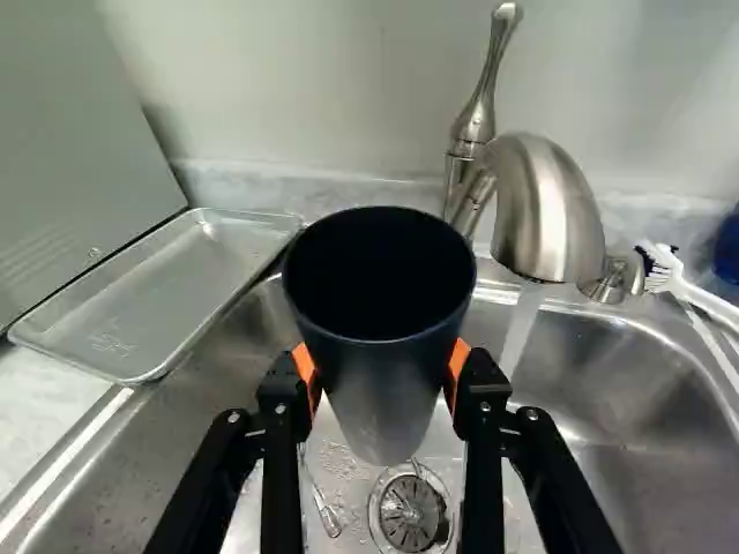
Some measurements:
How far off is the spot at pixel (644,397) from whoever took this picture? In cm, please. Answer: approx. 31.5 cm
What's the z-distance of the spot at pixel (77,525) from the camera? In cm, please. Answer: approx. 21.1 cm
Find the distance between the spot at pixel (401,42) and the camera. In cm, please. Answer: approx. 33.0 cm
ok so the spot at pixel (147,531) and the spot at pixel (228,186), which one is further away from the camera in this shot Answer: the spot at pixel (228,186)
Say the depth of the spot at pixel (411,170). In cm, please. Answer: approx. 42.6 cm
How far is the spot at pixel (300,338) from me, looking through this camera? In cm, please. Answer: approx. 48.0 cm
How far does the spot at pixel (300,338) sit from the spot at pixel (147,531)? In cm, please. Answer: approx. 28.3 cm
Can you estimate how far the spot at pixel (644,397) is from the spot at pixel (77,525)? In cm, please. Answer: approx. 57.3 cm
